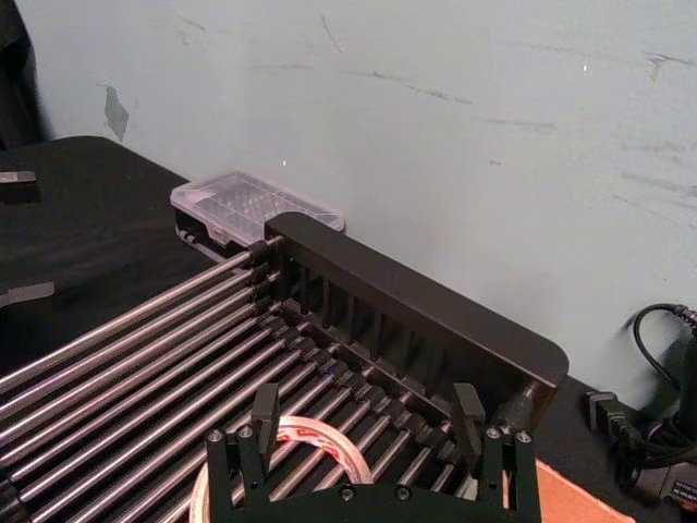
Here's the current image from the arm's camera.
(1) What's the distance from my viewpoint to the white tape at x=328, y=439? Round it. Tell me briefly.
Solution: Maybe 0.25 metres.
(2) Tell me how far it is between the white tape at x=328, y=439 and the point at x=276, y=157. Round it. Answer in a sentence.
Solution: My estimate is 0.29 metres.
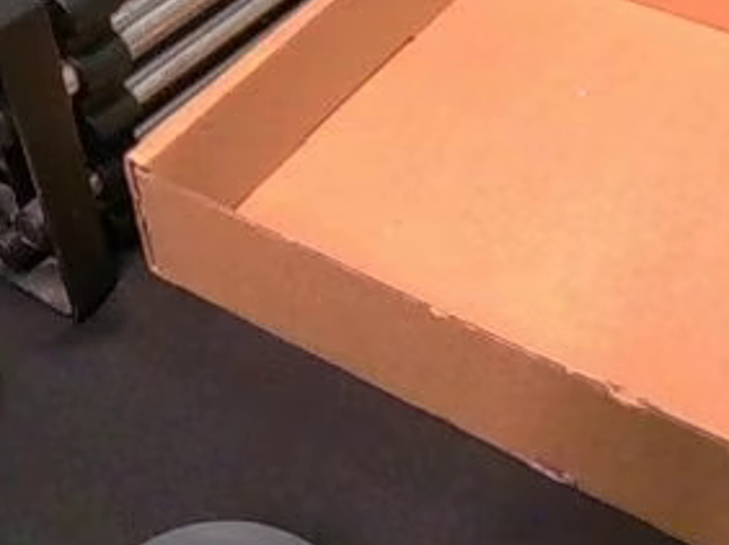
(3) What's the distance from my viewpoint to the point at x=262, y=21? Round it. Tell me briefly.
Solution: Maybe 0.29 metres.
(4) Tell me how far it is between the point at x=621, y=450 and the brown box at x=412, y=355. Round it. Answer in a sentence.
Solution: My estimate is 0.05 metres.
